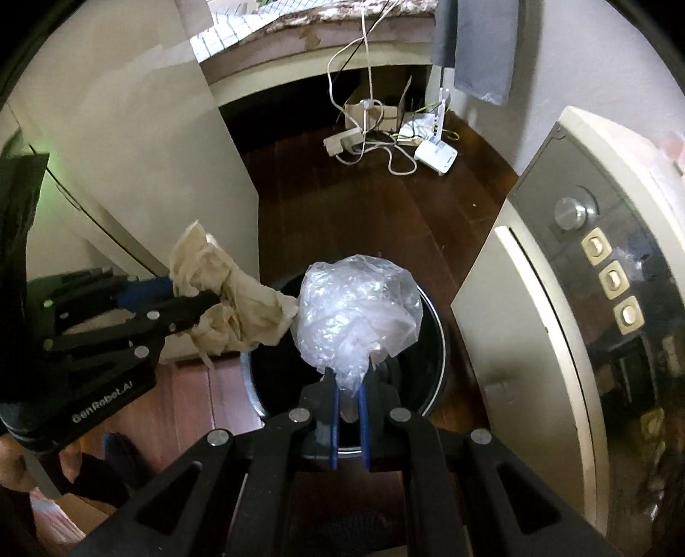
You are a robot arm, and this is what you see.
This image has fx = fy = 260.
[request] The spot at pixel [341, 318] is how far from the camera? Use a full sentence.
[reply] The range from the camera to the spot at pixel [341, 318] is 12.1 cm.
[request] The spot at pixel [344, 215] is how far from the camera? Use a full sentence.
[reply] The range from the camera to the spot at pixel [344, 215] is 67.9 cm.
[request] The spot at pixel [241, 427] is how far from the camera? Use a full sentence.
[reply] The range from the camera to the spot at pixel [241, 427] is 47.6 cm.
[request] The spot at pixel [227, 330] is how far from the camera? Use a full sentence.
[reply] The range from the camera to the spot at pixel [227, 330] is 14.4 cm.
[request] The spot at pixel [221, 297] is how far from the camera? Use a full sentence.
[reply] The range from the camera to the spot at pixel [221, 297] is 14.7 cm.
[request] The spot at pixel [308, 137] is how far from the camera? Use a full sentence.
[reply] The range from the camera to the spot at pixel [308, 137] is 88.0 cm.
